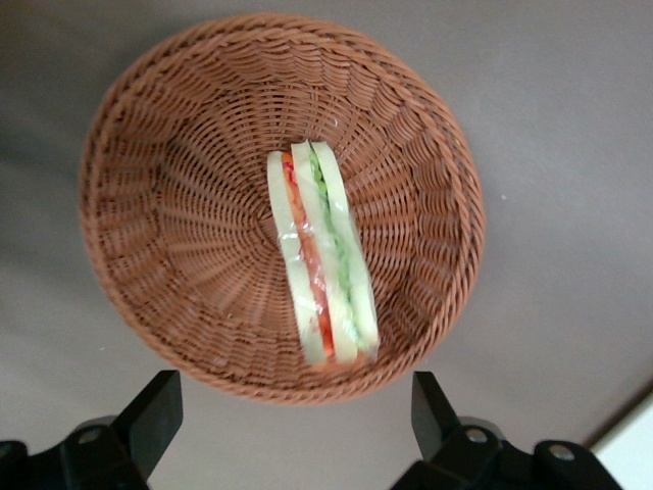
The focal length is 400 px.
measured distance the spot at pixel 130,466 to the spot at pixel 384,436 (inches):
14.7
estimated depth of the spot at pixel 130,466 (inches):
3.4
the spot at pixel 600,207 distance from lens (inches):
12.1
